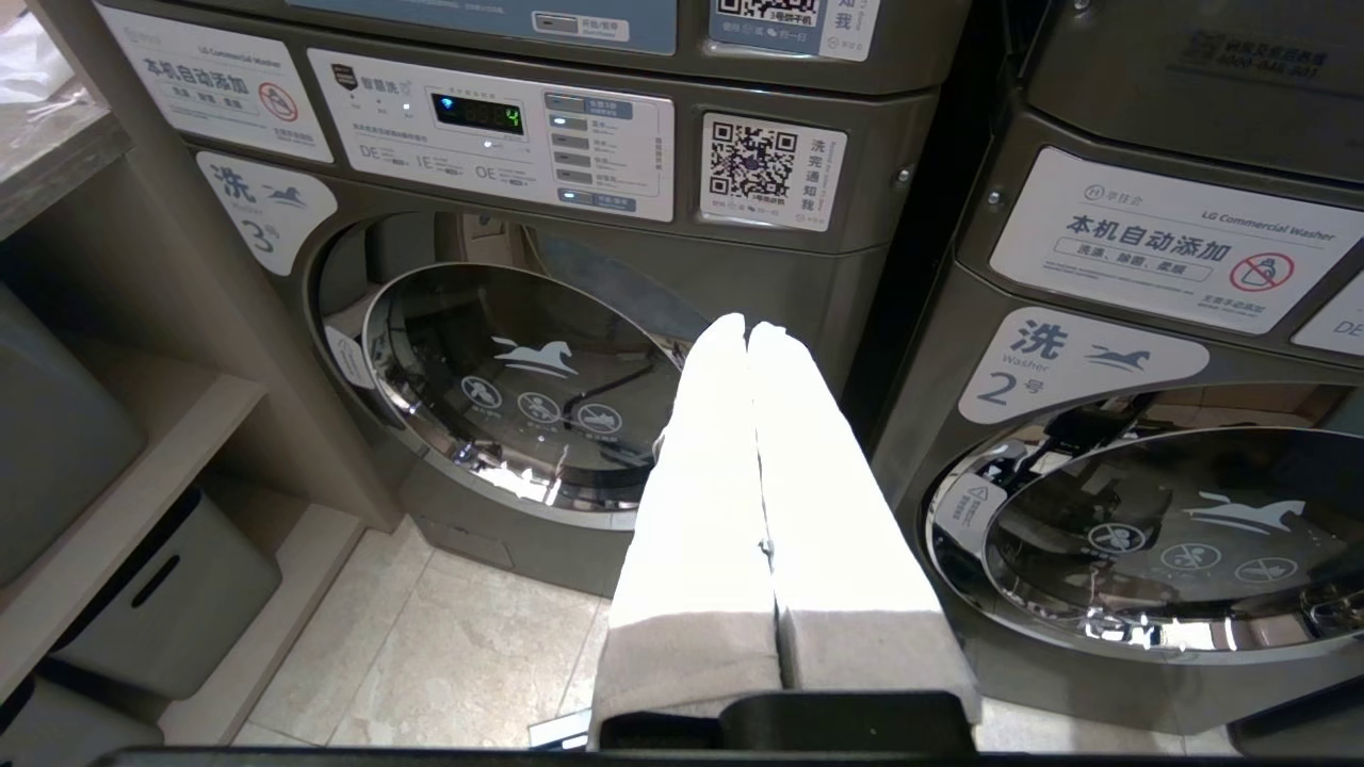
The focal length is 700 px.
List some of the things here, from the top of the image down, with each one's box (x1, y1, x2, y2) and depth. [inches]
gray washing machine: [873, 0, 1364, 734]; 24.8 in
gray washing machine: [100, 0, 936, 593]; 26.8 in
gray storage bin: [51, 488, 281, 699]; 40.0 in

